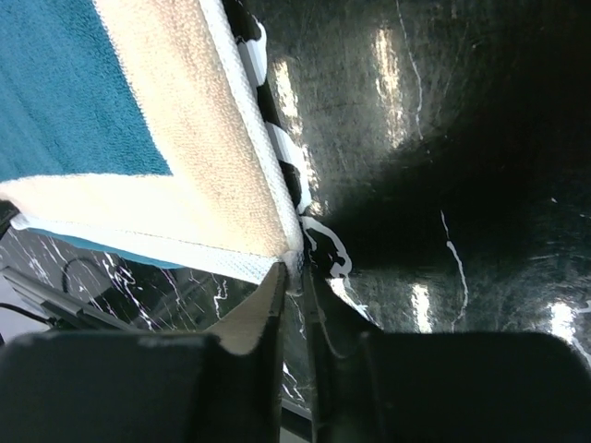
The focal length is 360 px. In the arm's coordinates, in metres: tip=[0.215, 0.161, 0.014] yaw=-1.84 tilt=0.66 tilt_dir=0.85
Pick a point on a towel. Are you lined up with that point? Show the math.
Towel: pixel (136, 149)
Spot straight below the gripper: (294, 272)
Gap right in the picture ≈ -0.082 m
Gap up in the picture ≈ 0.038 m
Picture right, in the arm's axes = (cos(yaw), sin(yaw)) = (cos(-1.84), sin(-1.84)) = (-0.266, -0.964)
Picture up, in the arm's axes = (-sin(yaw), cos(yaw)) = (0.964, -0.266)
Move = gap right · picture right + gap up · picture up = -0.082 · (-0.266, -0.964) + 0.038 · (0.964, -0.266) = (0.058, 0.069) m
Goal = tip + move = (0.215, 0.161) + (0.058, 0.069) = (0.273, 0.230) m
Distance to move = √(0.058² + 0.069²) = 0.090 m
Lined up (within 0.02 m)? 0.090 ≥ 0.02, so no
